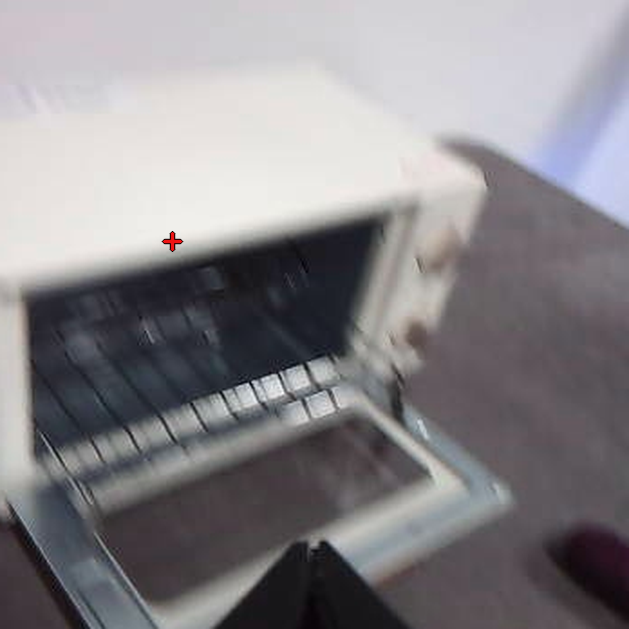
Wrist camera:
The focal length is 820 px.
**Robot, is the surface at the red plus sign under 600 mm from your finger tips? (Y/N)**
Y.

